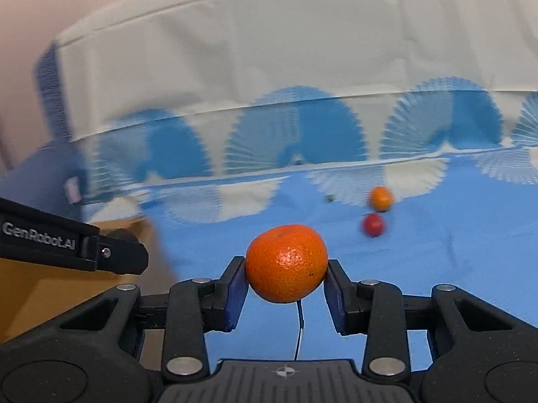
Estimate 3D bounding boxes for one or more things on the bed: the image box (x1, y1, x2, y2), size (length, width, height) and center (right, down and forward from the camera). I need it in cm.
1. red ball: [362, 213, 385, 237]; [2.9, 2.4, 1.6]; [14.8, 3.7, 47.4] cm

